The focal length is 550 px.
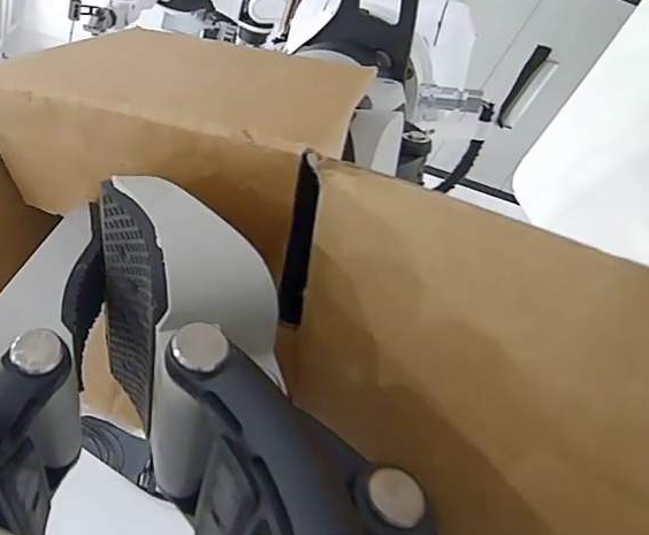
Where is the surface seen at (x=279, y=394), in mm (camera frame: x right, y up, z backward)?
(-7, -18, -82)

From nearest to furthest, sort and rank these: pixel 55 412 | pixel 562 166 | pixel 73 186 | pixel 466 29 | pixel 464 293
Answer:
pixel 55 412
pixel 464 293
pixel 73 186
pixel 466 29
pixel 562 166

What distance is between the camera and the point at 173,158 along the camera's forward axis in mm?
115

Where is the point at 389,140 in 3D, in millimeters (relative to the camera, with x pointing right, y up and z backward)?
(18, 37, -176)

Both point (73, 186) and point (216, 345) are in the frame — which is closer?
point (216, 345)

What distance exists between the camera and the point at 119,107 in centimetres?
11.1

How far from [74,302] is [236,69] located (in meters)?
0.078

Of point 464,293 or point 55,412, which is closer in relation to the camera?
point 55,412

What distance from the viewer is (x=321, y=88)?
14.0 cm

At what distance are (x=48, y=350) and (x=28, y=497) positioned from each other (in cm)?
2.1

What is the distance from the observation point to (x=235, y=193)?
11.6 cm

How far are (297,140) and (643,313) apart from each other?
2.36 inches

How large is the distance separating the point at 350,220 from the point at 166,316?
37 mm

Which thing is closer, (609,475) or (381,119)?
(609,475)

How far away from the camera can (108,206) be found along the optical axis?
10.6 centimetres

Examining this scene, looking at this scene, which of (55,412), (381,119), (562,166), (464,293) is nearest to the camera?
(55,412)

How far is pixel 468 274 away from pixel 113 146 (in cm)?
7.6

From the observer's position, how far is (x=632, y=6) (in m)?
0.909

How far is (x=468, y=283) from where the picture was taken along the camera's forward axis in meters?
0.098

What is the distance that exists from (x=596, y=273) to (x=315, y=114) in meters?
0.060

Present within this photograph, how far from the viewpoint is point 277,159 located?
0.357ft

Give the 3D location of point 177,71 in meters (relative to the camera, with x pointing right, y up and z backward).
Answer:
(-0.036, 0.049, -0.134)

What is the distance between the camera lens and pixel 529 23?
93.2cm
